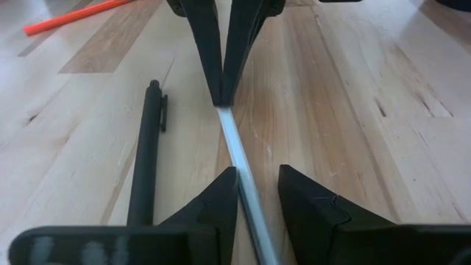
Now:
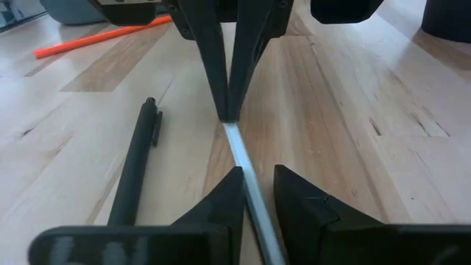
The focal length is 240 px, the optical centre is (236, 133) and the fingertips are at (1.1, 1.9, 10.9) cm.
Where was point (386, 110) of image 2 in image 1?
[391, 88]
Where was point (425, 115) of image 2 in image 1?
[429, 94]
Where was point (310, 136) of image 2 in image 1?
[316, 118]
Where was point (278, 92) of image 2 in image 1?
[282, 70]
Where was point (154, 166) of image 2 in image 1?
[166, 153]
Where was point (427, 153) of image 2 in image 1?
[430, 134]
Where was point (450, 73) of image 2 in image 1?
[455, 47]
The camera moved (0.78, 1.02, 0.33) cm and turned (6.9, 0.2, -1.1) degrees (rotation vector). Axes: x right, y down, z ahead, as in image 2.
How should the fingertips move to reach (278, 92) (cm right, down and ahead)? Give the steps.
Match in image 1: (282, 70)
Lens distortion: small
With the camera's turn undone = (282, 70) rotated by (-6.9, -0.2, 1.1) degrees = (281, 101)
Disparity in y = 101 - 92 = 9 px, too small to triangulate
Depth by eye ~ 17.0 cm
Right of the camera = (x - centre x) * depth / focal length = (278 - 236) * 17.0 / 240 = 3.0 cm
Down from the camera = (y - centre y) * depth / focal length = (92 - 133) * 17.0 / 240 = -2.9 cm
From the fingertips = (right, down, depth) - fingertips = (3.0, -2.9, 17.0) - (1.1, 1.9, 10.9) = (1.9, -4.8, 6.1) cm
Is that point where the fingertips would close? no
